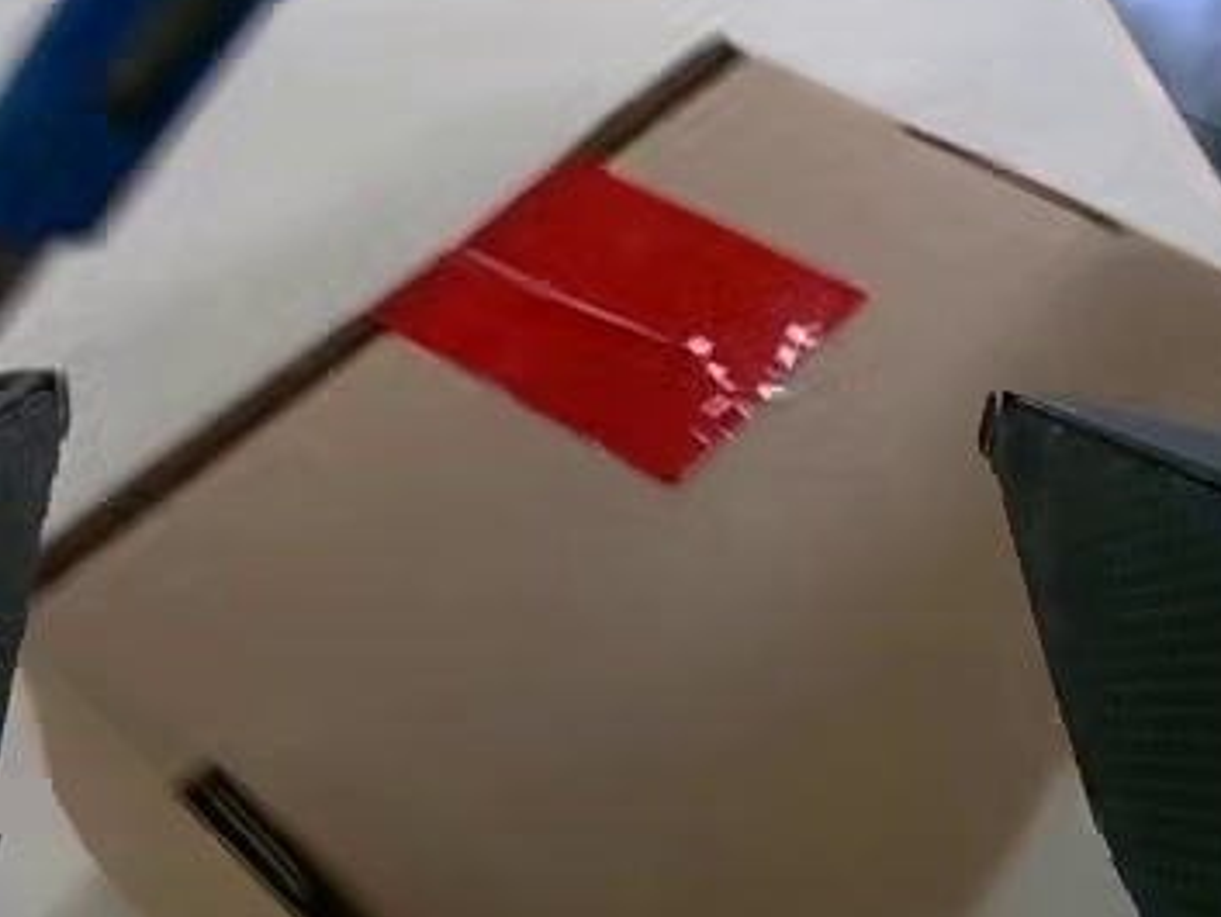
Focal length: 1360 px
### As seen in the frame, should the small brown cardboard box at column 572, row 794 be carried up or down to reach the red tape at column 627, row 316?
Up.

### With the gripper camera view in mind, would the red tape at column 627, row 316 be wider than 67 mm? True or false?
False.

